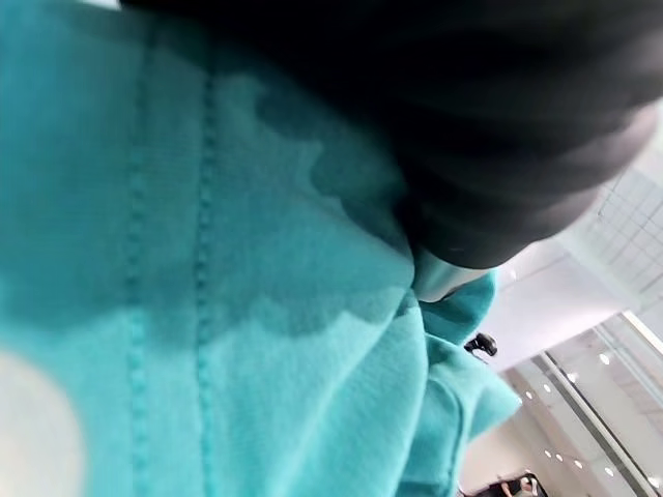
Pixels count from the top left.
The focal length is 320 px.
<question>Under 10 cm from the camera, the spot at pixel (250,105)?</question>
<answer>Yes</answer>
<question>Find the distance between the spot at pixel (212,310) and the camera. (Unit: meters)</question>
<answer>Maybe 0.067 m.</answer>
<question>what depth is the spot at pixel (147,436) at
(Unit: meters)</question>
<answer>The camera is 0.061 m from the spot at pixel (147,436).</answer>
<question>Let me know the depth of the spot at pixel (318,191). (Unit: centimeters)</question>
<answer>Maybe 7.5 cm.</answer>
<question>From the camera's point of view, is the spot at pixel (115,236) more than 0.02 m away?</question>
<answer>Yes</answer>
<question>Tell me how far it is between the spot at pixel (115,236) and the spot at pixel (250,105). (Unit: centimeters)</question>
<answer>Straight line: 3.8 cm.</answer>
